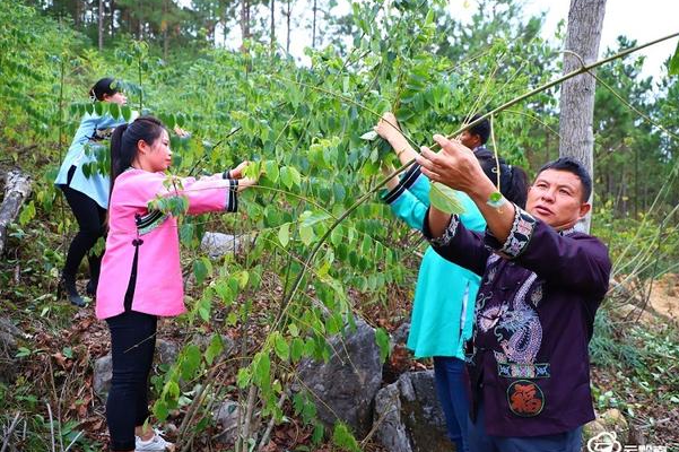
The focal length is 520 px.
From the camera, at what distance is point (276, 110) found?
2.28m

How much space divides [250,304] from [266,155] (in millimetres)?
668

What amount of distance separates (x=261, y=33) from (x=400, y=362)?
381 centimetres

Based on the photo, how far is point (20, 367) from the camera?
10.6 ft

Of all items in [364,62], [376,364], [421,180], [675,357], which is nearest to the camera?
[421,180]

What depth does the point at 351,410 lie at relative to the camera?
127 inches

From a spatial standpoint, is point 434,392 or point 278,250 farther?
point 434,392

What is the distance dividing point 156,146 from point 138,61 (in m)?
0.56

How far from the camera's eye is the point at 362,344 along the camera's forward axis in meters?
3.35

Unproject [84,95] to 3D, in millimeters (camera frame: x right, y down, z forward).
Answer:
(-2622, -1340, 5324)

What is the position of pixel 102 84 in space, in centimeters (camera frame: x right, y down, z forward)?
(-162, -97, 355)

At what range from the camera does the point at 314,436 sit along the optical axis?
8.58 feet

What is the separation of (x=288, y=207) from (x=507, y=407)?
51.1 inches

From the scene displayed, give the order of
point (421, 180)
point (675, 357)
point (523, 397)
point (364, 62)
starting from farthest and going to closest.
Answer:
point (675, 357) > point (364, 62) > point (421, 180) > point (523, 397)

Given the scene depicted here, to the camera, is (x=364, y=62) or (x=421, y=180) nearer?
(x=421, y=180)

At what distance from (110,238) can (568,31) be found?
3.25m

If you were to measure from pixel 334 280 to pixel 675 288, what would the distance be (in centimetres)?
1254

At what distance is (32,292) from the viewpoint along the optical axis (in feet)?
13.0

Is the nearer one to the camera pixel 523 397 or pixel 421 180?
pixel 523 397

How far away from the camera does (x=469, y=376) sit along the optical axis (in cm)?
181

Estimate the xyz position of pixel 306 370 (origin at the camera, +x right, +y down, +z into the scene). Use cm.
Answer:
(-21, 91, 328)

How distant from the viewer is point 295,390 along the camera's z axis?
10.8 ft

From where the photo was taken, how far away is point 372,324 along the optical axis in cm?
397
